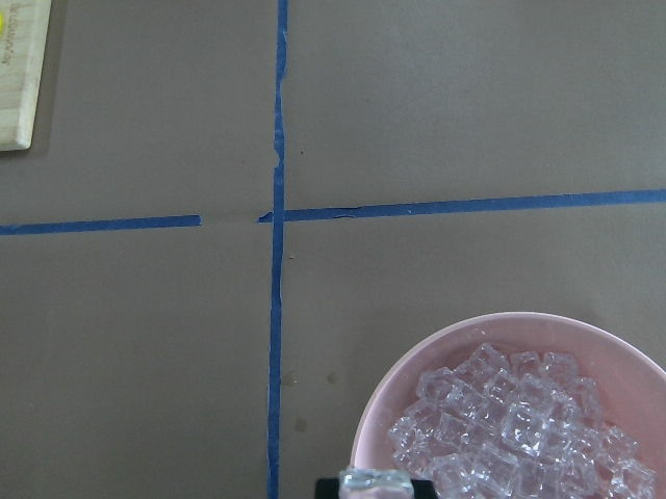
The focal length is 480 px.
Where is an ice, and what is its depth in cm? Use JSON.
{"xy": [558, 366], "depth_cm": 32.7}
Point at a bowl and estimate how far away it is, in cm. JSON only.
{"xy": [630, 379], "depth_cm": 29.0}
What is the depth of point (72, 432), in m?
0.417
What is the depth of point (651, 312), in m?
0.362
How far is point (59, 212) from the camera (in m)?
0.461
